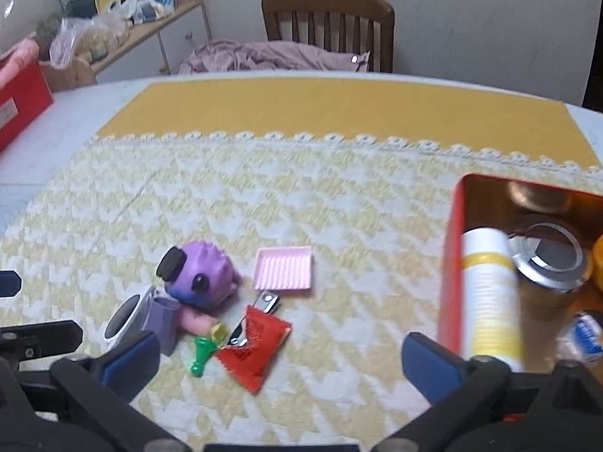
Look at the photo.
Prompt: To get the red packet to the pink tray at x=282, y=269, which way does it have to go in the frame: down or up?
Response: up

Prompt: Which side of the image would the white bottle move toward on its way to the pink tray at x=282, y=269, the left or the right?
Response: left

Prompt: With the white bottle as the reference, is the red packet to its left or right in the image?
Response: left

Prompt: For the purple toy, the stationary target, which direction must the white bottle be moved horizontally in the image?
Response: left

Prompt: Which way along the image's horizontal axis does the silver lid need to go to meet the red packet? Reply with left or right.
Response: left

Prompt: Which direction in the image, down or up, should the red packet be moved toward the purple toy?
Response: up

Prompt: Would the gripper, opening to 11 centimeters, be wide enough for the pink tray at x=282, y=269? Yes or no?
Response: yes

